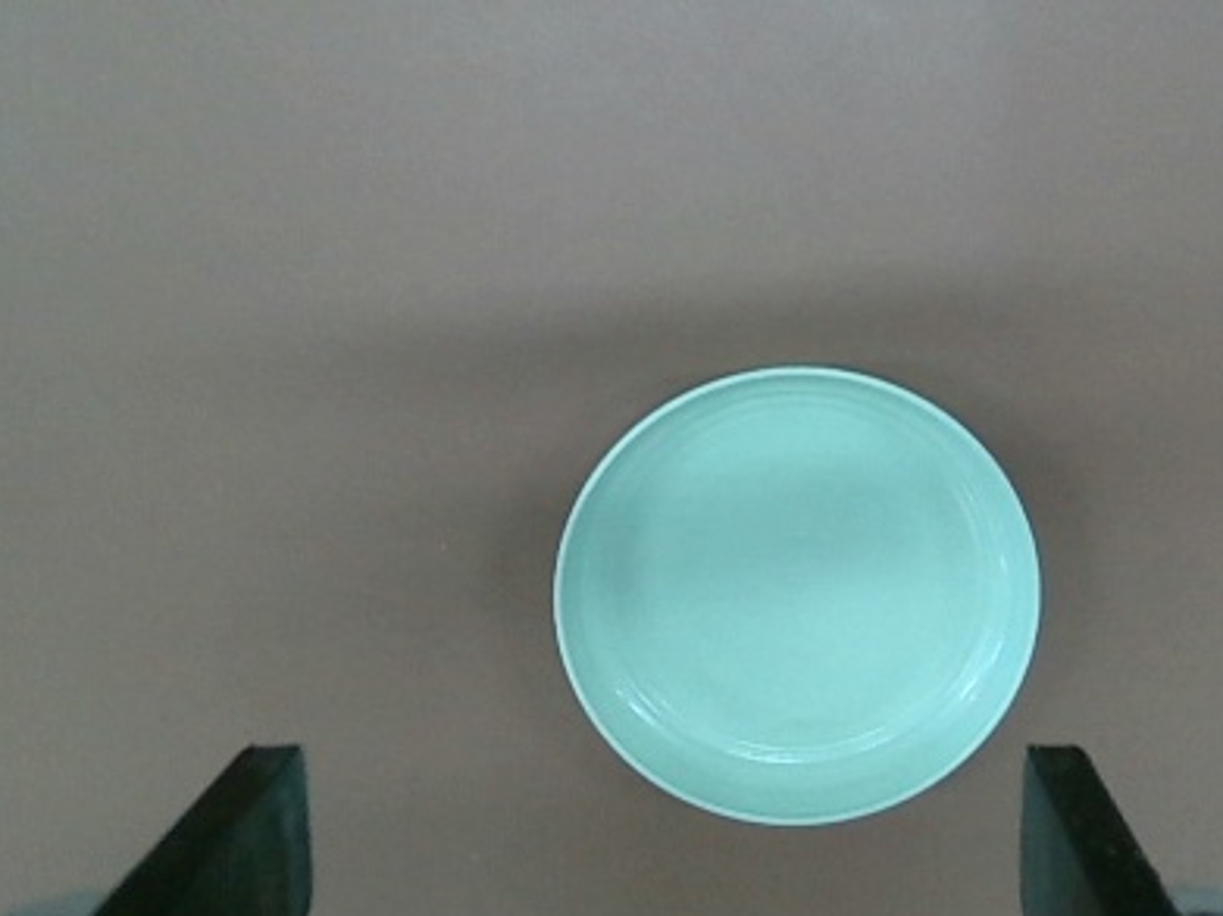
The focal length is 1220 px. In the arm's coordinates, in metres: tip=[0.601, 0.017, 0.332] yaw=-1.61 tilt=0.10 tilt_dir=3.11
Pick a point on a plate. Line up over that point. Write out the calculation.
Plate: at (802, 573)
Going straight down, the gripper lands at: (718, 308)
Error right in the image: about 0.032 m
Error up in the image: about -0.114 m
Image right, in the arm's axes = (cos(yaw), sin(yaw)) = (cos(-1.61), sin(-1.61)) = (-0.039, -0.999)
Image up, in the arm's axes = (-sin(yaw), cos(yaw)) = (0.999, -0.039)
Move = error right * image right + error up * image up = 0.032 * (-0.039, -0.999) + (-0.114) * (0.999, -0.039) = (-0.115, -0.028) m
Goal = tip + move = (0.601, 0.017) + (-0.115, -0.028) = (0.486, -0.011) m
Distance to move = sqrt((-0.115)^2 + (-0.028)^2) = 0.118 m
Lined up before the move (within 0.02 m)? 0.118 >= 0.02, so no
